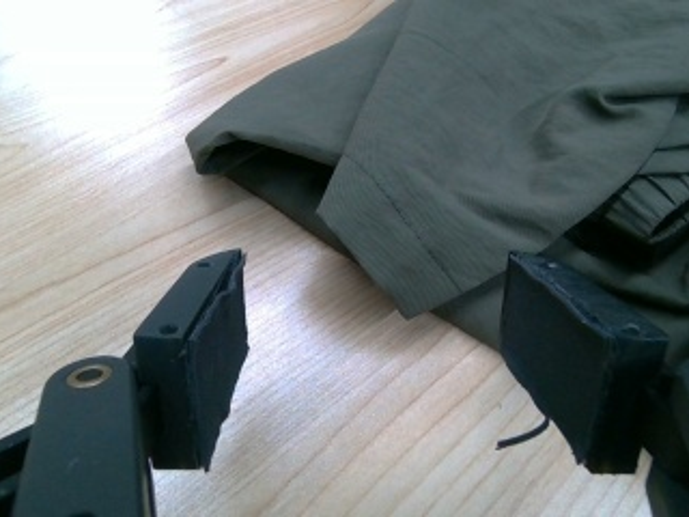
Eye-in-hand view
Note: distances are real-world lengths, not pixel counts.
Prompt: What's the as-the-crow-flies distance from point (113, 399) to point (128, 95)?
Response: 16.8 centimetres

Prompt: what depth is point (128, 95) at
Response: 19.5 centimetres

Prompt: What's the camera's distance to point (113, 399)?
Response: 6.5 centimetres

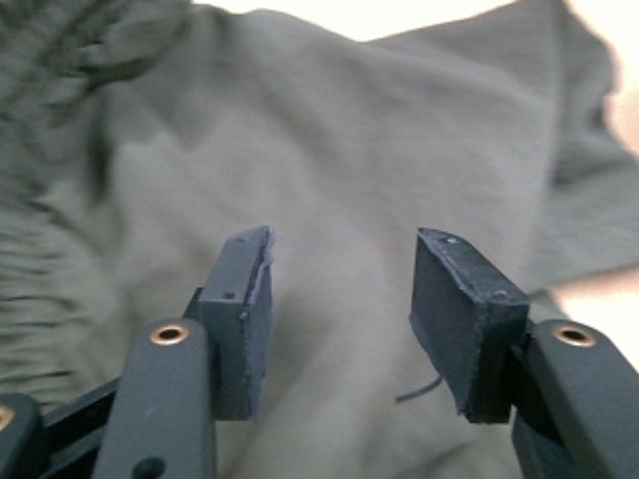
Prompt: What's the as-the-crow-flies distance from point (222, 84) to point (252, 250)?
Response: 17.4 centimetres

Prompt: what depth is point (222, 84) at
Response: 23.7 centimetres

Prompt: What's the camera's distance to point (566, 292)?
Response: 19.6 centimetres

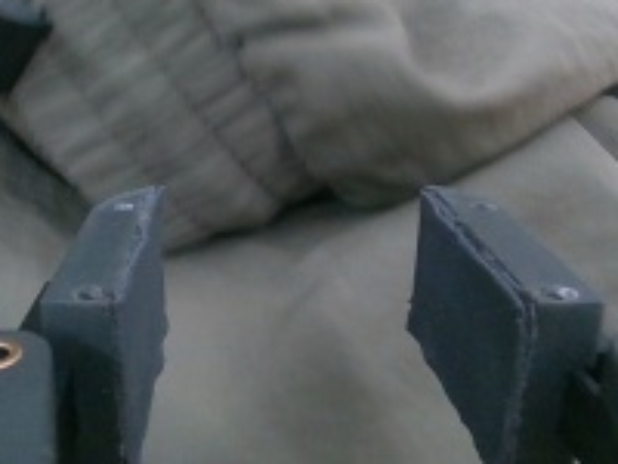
Prompt: What's the as-the-crow-flies distance from point (511, 292) to point (329, 29)?
Response: 7.6 centimetres

Prompt: what depth is point (329, 29) at
Response: 13.1 centimetres

Prompt: What's the camera's distance to point (511, 292)?
Response: 7.2 centimetres

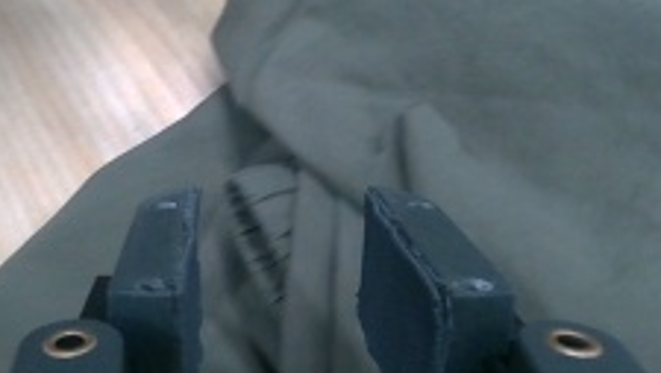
Prompt: What's the as-the-crow-flies distance from point (71, 359) to point (66, 371)?
Response: 0.2 centimetres

Prompt: what depth is point (348, 92) at
Response: 18.8 centimetres

Prompt: What's the camera's distance to point (574, 177)?
Response: 15.8 centimetres

